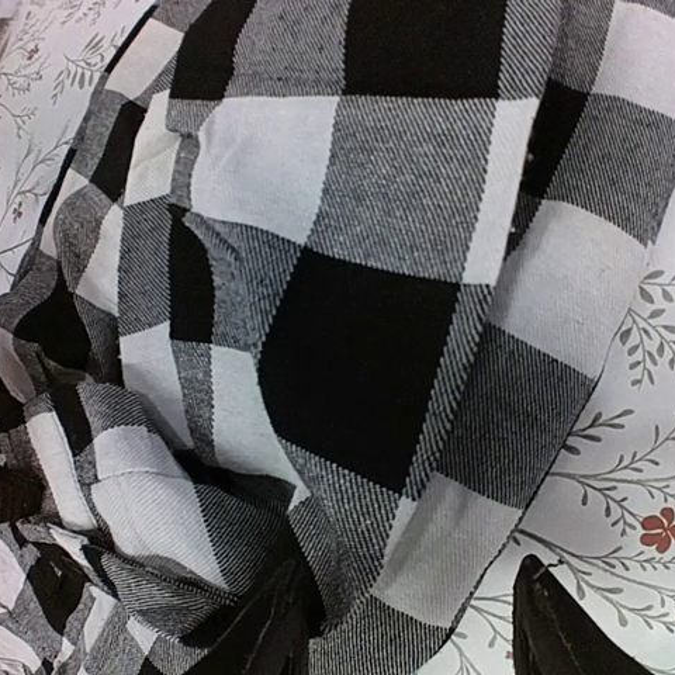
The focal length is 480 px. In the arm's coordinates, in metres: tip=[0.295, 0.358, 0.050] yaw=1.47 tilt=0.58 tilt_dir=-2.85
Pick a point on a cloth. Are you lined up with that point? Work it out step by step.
Cloth: pixel (280, 317)
Where the gripper would land: (424, 556)
Gap right in the image: about -0.031 m
Gap up in the image: about 0.058 m
Image right, in the arm's axes = (cos(yaw), sin(yaw)) = (cos(1.47), sin(1.47)) = (0.101, 0.995)
Image up, in the arm's axes = (-sin(yaw), cos(yaw)) = (-0.995, 0.101)
Move = gap right * image right + gap up * image up = -0.031 * (0.101, 0.995) + 0.058 * (-0.995, 0.101) = (-0.061, -0.025) m
New position = tip + move = (0.295, 0.358) + (-0.061, -0.025) = (0.234, 0.333) m
Length of the move = sqrt((-0.061)^2 + (-0.025)^2) = 0.066 m
Lined up (within 0.02 m)? 0.066 >= 0.02, so no
